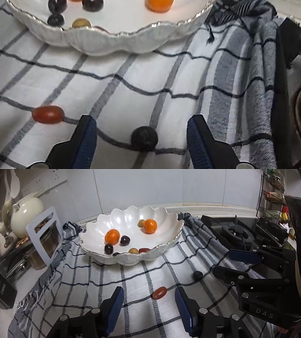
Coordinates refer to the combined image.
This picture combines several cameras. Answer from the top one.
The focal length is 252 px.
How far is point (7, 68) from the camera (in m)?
0.260
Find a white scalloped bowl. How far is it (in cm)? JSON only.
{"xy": [179, 26], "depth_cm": 23.9}
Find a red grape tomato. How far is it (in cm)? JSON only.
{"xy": [47, 114], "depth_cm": 20.7}
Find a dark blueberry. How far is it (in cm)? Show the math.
Location: (144, 137)
Edge pixels: (144, 125), (144, 151)
Span in pixels = 151 - 125 = 26 px
Physical span ≈ 2.2 cm
Distance = focal length · physical span / span in pixels = 252 · 2.2 / 26 = 21.3 cm
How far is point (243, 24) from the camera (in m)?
0.322
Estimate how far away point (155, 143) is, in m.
0.196
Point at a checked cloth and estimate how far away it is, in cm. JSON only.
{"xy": [7, 83], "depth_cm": 24.2}
